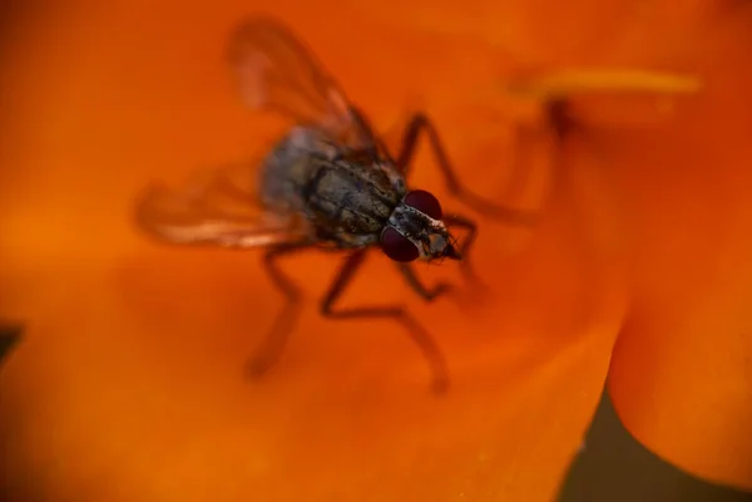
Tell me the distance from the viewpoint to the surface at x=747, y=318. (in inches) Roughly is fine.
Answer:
2 inches
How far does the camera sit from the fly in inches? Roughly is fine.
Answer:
2 inches
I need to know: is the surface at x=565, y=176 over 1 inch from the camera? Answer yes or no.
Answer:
yes
